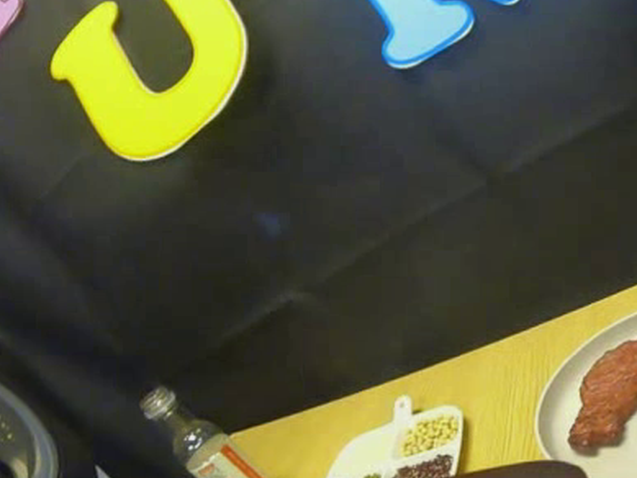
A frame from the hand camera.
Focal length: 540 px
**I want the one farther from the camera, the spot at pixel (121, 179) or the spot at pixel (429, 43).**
the spot at pixel (121, 179)

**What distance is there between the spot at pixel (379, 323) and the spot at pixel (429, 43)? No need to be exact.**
0.39 m

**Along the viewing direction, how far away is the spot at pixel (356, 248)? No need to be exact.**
0.64 m

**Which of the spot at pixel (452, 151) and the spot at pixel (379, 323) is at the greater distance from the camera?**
the spot at pixel (379, 323)

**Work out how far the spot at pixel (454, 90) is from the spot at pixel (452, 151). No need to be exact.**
0.08 m

